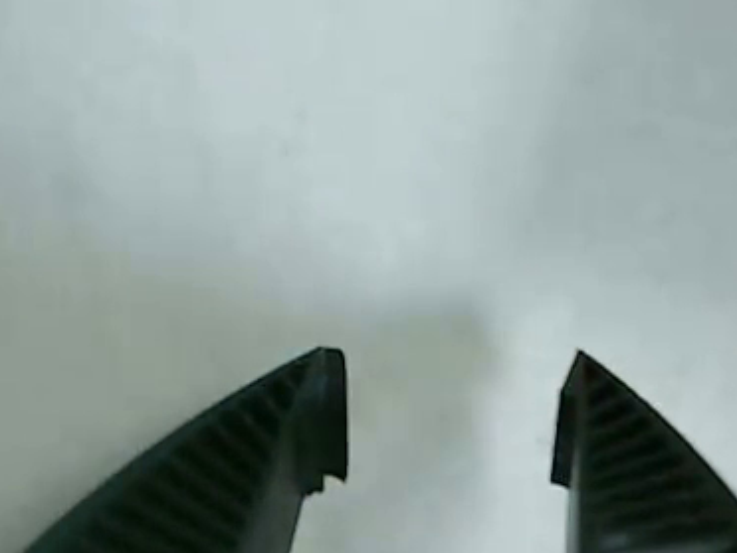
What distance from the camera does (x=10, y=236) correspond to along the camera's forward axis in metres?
0.14

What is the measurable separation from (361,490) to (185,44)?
0.07m

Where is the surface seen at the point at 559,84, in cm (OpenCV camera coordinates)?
(3.1, -3.1, 14.3)

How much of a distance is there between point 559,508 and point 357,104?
71 millimetres

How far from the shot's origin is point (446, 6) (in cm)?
14.3

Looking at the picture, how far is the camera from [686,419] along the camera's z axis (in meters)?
0.14

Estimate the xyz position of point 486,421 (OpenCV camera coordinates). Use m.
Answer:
(0.018, 0.023, 0.139)

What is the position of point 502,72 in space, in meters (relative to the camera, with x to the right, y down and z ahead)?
(0.022, -0.033, 0.143)

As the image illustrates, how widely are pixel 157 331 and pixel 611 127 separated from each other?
79 mm

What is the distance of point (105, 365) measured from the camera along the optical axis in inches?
5.31

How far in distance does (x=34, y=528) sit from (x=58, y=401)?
0.02 m

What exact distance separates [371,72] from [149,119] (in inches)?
1.39

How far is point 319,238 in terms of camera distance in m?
0.14

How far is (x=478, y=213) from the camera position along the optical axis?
0.14 metres

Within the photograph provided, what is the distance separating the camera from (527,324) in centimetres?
14.1

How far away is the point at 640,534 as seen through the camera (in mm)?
92

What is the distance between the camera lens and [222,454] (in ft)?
0.35

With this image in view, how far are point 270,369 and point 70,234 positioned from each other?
0.04 m
